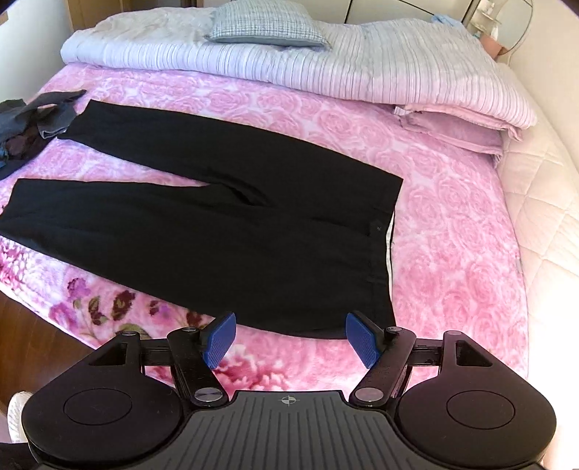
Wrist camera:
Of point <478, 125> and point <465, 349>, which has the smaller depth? point <465, 349>
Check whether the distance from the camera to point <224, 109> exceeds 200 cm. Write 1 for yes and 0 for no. 0
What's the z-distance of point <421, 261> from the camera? 49.8 cm
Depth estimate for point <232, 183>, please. 52.7 cm
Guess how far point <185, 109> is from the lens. 63.7 cm
